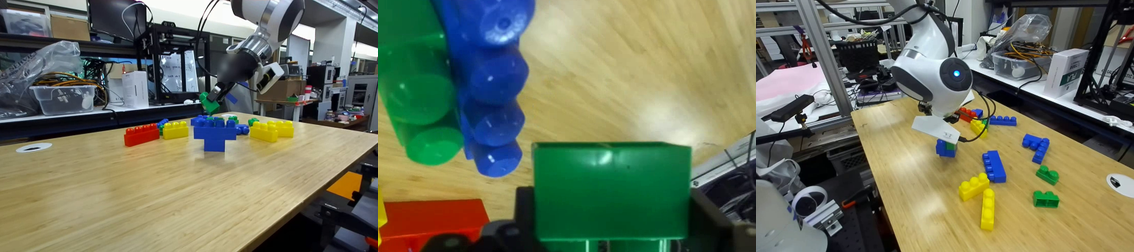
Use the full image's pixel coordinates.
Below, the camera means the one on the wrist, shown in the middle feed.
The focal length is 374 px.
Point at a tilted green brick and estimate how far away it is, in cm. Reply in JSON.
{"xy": [613, 193], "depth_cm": 14.3}
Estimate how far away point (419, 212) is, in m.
0.393
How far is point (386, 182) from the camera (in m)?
0.348
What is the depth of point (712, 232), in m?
0.133
